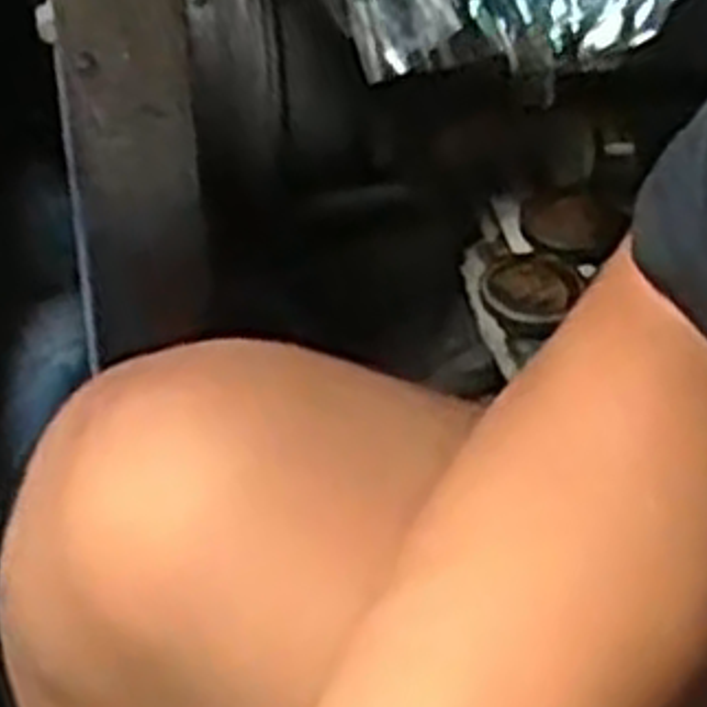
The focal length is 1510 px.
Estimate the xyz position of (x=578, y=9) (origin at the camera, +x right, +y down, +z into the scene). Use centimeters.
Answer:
(8.3, -12.7, 54.8)

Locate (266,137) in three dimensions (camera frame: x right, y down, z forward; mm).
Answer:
(-79, -197, 1382)

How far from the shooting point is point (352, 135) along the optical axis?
143.0 centimetres

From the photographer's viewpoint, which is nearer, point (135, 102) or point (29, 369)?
point (135, 102)

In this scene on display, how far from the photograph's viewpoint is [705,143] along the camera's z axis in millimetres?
360

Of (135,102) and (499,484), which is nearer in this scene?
(499,484)

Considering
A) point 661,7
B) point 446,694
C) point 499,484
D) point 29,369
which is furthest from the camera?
point 29,369

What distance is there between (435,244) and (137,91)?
1.012m

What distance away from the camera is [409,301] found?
5.258 feet

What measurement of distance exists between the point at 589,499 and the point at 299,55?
1.023m

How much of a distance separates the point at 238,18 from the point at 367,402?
871 millimetres

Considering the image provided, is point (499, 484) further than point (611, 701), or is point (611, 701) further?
point (499, 484)

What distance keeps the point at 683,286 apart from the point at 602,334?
29 millimetres

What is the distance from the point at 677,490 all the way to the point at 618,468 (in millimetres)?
15

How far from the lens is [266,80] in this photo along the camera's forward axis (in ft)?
4.335

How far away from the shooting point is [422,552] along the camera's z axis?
0.350m

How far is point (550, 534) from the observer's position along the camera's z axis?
0.346 m

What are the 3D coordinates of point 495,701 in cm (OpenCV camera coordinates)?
(3.0, 7.2, 31.9)

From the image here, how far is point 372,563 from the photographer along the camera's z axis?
388 mm

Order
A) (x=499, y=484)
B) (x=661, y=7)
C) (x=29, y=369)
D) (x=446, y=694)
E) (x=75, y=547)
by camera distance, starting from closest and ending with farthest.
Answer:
(x=446, y=694) < (x=499, y=484) < (x=75, y=547) < (x=661, y=7) < (x=29, y=369)

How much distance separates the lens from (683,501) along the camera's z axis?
1.137 ft

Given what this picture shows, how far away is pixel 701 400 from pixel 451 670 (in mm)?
88

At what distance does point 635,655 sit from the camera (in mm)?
331
